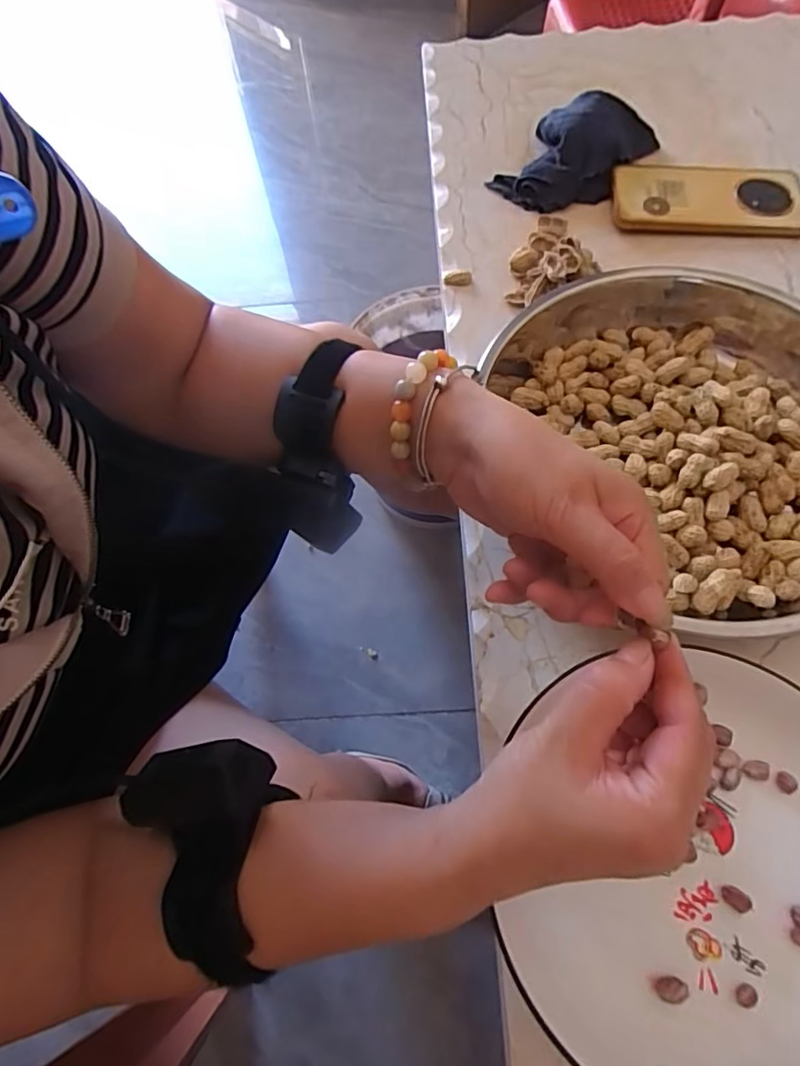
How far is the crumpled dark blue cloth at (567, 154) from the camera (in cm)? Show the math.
Endpoints: (628, 104), (522, 209)
Actual size ≈ 14.1 cm
Size in pixels = √((628 - 522)² + (209 - 104)²) = 149 px
Focal length ≈ 570 px
Distance from the camera = focal length × actual size / size in pixels = 570 × 14.1 / 149 = 53.9 cm
